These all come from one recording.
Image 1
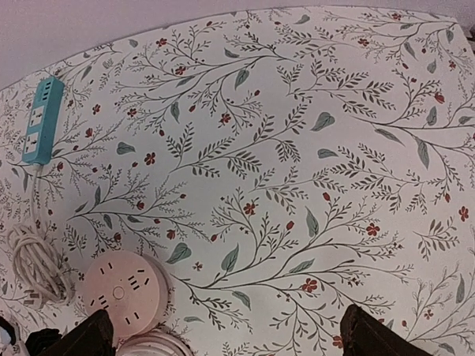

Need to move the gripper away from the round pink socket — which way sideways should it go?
Right
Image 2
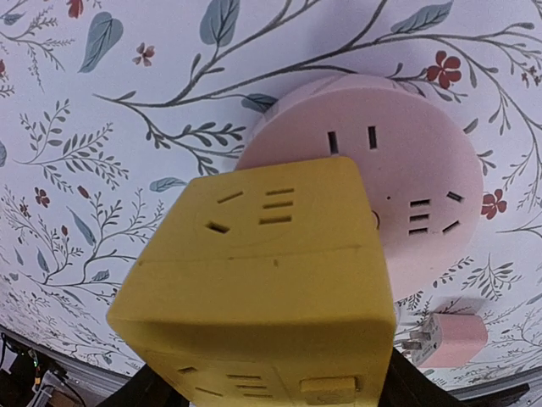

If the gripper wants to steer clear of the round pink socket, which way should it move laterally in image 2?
Left
